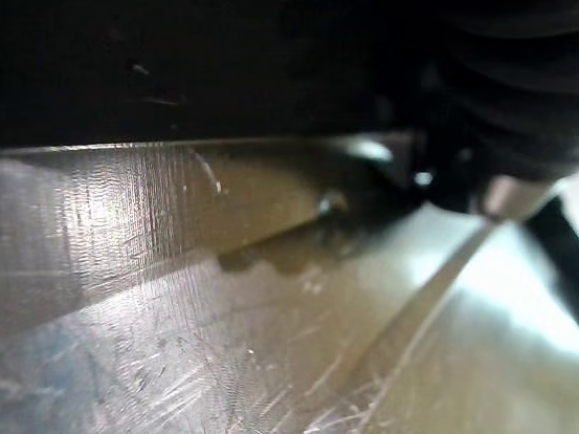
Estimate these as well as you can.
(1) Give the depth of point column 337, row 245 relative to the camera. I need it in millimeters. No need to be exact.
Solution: 75 mm.
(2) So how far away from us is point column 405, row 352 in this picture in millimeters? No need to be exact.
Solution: 93 mm.
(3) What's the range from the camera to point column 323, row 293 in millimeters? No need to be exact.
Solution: 73 mm.
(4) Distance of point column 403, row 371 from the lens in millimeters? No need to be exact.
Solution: 93 mm.
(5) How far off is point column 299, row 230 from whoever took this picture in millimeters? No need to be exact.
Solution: 67 mm.
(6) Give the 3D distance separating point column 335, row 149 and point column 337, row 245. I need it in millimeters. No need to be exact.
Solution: 23 mm.
